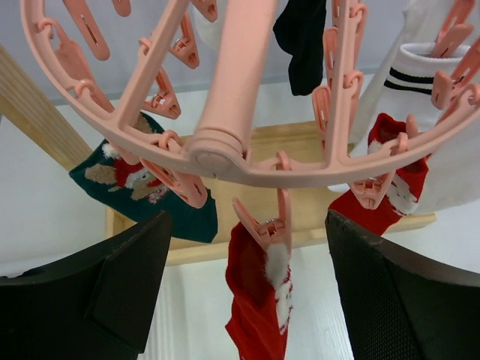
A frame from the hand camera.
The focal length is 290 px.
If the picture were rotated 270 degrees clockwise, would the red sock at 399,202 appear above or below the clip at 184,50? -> above
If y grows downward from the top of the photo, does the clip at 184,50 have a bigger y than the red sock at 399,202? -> no
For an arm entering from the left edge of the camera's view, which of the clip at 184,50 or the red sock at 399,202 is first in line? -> the clip
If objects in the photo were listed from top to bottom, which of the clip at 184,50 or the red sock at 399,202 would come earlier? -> the clip
